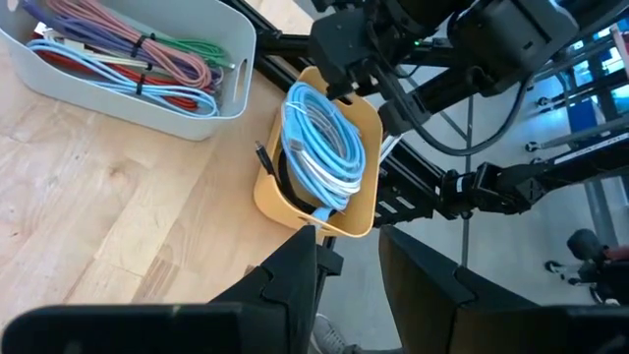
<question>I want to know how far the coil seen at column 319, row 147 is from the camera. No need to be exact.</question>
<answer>14 in</answer>
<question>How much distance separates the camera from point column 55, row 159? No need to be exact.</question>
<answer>11 in</answer>
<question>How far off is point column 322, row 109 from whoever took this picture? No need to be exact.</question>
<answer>15 in</answer>
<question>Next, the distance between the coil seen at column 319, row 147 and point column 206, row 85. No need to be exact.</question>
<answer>6 in</answer>
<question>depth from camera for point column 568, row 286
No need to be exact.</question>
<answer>127 in</answer>
